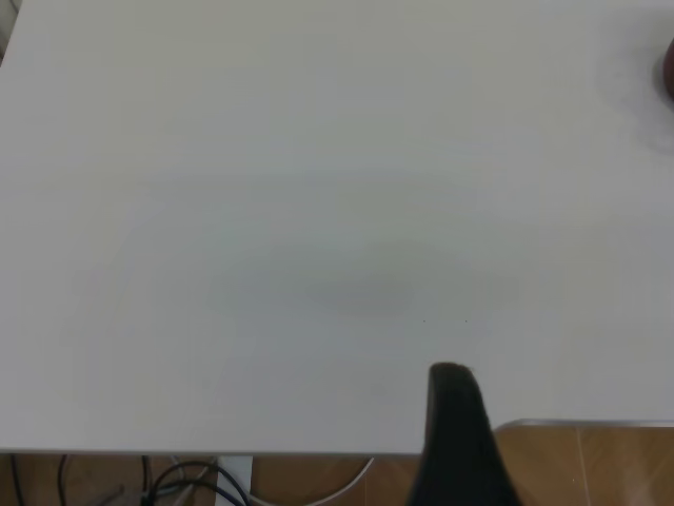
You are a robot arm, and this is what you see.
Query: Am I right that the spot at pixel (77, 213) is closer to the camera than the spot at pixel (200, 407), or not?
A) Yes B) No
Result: B
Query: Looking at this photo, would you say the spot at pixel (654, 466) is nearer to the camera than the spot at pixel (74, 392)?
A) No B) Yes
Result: A
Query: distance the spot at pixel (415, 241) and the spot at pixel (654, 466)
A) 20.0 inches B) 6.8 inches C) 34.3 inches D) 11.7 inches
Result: C
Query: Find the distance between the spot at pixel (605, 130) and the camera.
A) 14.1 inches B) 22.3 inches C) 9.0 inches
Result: B
